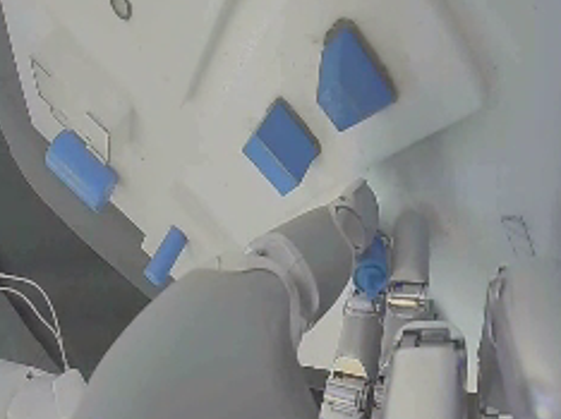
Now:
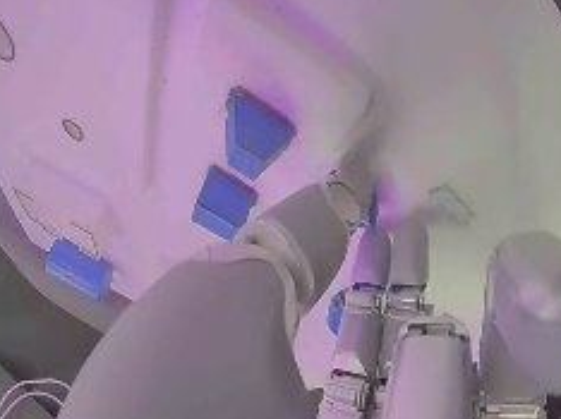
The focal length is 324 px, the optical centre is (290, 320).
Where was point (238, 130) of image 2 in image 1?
[342, 67]
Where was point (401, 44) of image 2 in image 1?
[535, 60]
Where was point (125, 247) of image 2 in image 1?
[139, 160]
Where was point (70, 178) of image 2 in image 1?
[99, 64]
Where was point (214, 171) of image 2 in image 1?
[281, 106]
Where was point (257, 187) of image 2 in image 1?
[327, 145]
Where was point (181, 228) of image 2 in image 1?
[217, 159]
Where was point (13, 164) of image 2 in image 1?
[36, 32]
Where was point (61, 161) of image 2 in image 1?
[94, 41]
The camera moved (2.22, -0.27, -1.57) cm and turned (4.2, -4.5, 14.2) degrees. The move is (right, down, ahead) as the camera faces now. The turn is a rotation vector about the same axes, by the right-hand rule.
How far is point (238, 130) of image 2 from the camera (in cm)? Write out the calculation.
Match in image 1: (342, 67)
Lens distortion: too large to triangulate
Depth by eye ≈ 9.1 cm
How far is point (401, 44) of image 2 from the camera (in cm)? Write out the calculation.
Match in image 1: (535, 60)
Lens distortion: too large to triangulate
Depth by eye ≈ 7.4 cm
